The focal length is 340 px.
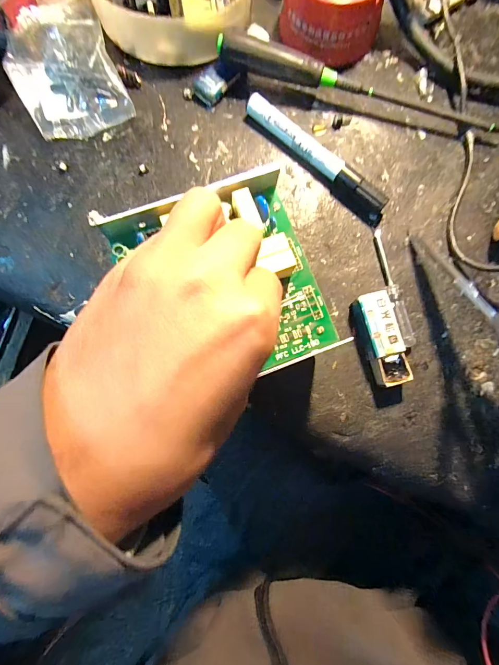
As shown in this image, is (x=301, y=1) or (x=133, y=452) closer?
(x=133, y=452)

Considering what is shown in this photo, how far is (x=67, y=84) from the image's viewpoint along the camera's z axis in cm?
27.9

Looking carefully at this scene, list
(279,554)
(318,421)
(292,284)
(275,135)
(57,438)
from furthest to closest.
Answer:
(279,554), (275,135), (318,421), (292,284), (57,438)

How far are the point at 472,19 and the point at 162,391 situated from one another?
17.34 inches

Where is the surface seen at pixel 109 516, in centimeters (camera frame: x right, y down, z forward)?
(-4.0, 5.2, 9.7)

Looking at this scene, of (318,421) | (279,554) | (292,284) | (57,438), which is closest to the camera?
(57,438)

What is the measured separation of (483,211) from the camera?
0.278 meters

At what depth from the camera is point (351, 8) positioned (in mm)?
267

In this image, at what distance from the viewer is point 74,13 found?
0.893ft

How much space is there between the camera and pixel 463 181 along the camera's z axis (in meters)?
0.282

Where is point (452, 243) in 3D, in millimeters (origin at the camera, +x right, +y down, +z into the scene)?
(163, -71, 270)

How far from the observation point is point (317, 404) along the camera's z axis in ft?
0.829

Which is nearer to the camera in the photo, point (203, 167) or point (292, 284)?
point (292, 284)

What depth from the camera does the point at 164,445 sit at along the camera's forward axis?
10.1cm

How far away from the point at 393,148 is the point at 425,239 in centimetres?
8.5

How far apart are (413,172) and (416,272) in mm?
88

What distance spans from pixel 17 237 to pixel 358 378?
11.38 inches

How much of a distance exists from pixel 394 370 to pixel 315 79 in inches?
9.47

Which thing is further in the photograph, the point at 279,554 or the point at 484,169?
the point at 279,554

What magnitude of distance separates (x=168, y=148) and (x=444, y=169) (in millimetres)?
232

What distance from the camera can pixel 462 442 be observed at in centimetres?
24.7

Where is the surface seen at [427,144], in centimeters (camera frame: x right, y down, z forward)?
(15.2, -16.1, 28.9)

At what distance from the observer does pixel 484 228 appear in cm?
27.5
